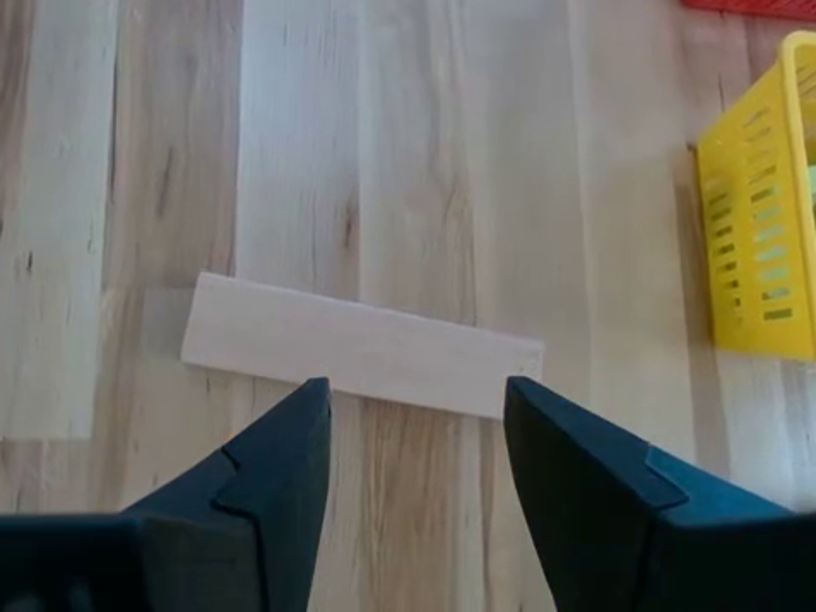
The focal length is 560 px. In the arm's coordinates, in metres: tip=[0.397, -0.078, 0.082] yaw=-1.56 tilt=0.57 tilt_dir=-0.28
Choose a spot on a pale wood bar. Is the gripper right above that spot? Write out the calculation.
Pale wood bar: at (361, 358)
Going straight down, the gripper lands at: (354, 405)
Gap right in the image ≈ 0.000 m
Gap up in the image ≈ 0.016 m
Image right, in the arm's axes = (cos(yaw), sin(yaw)) = (cos(-1.56), sin(-1.56)) = (0.011, -1.000)
Image up, in the arm's axes = (-sin(yaw), cos(yaw)) = (1.000, 0.011)
Move = gap right · image right + gap up · image up = 0.000 · (0.011, -1.000) + 0.016 · (1.000, 0.011) = (0.016, 0.000) m
Target = tip + move = (0.397, -0.078) + (0.016, 0.000) = (0.413, -0.078) m
Length of the move = √(0.016² + 0.000²) = 0.016 m
Lined up (within 0.02 m)? 0.016 < 0.02, so yes
